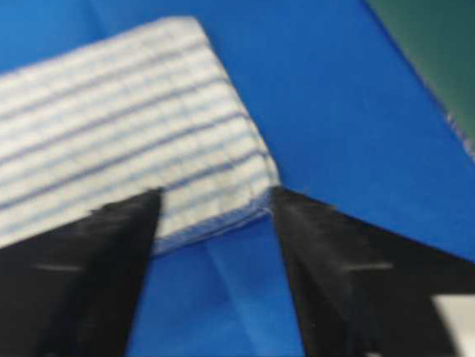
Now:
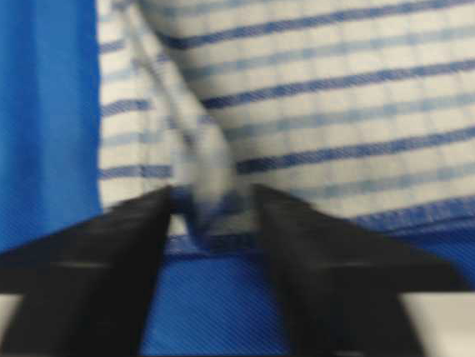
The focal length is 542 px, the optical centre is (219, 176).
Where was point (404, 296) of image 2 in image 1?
on the gripper
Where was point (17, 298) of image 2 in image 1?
on the gripper
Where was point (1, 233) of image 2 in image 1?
out of view
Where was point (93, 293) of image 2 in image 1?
on the gripper
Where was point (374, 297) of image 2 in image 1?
on the gripper
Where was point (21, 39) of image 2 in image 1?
out of view
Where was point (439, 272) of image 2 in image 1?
on the gripper
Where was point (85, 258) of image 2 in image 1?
on the gripper
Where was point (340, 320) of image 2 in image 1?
on the gripper
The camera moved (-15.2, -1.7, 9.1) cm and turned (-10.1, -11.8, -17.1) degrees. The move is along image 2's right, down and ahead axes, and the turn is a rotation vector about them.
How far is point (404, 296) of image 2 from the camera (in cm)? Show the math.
Match in image 1: it moves with the camera, so can't triangulate
Depth by eye ≈ 7.9 cm
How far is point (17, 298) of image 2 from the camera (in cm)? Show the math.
Match in image 1: it moves with the camera, so can't triangulate
Depth by eye ≈ 8.0 cm
